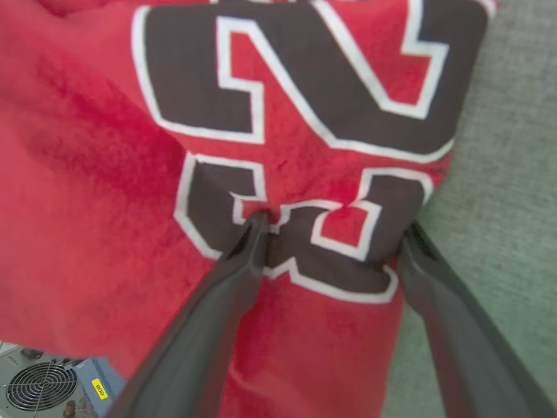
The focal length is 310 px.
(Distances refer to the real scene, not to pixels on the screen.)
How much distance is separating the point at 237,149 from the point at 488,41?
7.2cm

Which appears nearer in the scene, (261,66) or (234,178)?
(261,66)

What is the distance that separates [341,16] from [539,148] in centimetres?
6.0

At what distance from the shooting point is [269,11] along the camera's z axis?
0.07 m

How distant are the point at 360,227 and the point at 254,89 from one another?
4.6 cm

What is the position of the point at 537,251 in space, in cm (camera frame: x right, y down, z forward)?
(7.1, 1.2, 7.5)

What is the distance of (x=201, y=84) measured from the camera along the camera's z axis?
82 millimetres

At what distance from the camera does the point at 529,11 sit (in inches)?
2.53

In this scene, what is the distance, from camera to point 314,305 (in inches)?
3.74

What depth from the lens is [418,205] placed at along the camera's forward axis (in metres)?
0.08

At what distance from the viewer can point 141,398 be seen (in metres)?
0.06

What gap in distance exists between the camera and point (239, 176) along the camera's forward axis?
0.10m

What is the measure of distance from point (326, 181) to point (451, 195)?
0.116 feet

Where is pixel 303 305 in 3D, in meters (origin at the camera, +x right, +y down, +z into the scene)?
(0.008, 0.030, 0.096)

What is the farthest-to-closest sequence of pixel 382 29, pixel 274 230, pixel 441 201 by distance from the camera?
pixel 274 230
pixel 441 201
pixel 382 29

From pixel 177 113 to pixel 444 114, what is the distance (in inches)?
2.72

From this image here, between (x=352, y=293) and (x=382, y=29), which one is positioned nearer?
(x=382, y=29)

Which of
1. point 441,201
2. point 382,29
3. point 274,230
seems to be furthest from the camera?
point 274,230

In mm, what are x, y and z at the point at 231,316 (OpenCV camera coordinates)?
(-11, 26, 78)

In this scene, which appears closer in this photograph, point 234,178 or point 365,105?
point 365,105

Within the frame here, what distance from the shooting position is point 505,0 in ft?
0.22

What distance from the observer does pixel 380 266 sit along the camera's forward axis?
90 mm

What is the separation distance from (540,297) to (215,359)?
3.47 inches
